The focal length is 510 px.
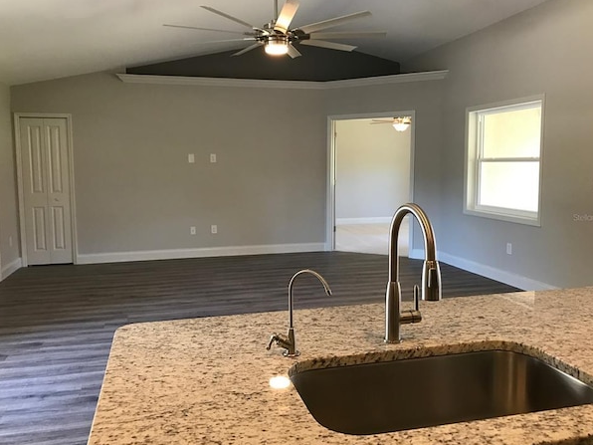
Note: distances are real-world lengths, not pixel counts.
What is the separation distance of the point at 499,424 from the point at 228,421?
50 cm

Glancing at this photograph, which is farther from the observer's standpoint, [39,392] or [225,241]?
[225,241]

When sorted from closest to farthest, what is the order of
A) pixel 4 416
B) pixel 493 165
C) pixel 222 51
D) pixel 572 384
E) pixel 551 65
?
1. pixel 572 384
2. pixel 4 416
3. pixel 551 65
4. pixel 493 165
5. pixel 222 51

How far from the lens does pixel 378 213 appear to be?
35.8 ft

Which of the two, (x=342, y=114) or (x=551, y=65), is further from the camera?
(x=342, y=114)

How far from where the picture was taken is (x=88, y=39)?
16.1 feet

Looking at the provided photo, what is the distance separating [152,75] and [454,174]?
415 cm

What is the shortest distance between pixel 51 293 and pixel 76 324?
1.26 m

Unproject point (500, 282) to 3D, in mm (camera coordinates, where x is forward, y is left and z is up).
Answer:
(5678, -2258, -659)

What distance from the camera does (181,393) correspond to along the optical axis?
108 cm

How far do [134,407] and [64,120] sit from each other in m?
6.39

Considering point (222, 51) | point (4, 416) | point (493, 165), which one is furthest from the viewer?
point (222, 51)

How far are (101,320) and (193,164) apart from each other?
3.17 m

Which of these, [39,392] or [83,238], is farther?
[83,238]

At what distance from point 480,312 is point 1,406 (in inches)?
103

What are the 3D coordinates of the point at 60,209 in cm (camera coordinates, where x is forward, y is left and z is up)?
(670, 311, 17)

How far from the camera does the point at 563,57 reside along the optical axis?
469 cm

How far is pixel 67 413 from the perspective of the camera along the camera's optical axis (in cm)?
277

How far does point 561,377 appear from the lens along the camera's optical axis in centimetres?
125

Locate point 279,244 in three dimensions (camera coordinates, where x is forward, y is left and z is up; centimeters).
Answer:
(753, 26, -32)

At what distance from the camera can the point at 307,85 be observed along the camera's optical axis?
287 inches

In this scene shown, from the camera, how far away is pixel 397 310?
4.44 ft

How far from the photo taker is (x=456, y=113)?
6365 millimetres
